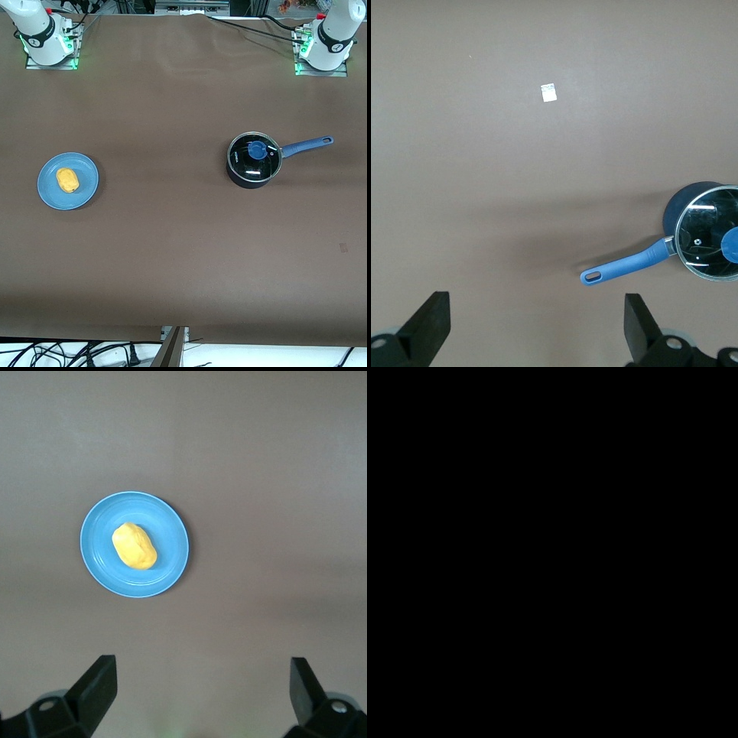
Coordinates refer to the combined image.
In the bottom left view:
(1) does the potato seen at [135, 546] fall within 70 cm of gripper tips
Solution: Yes.
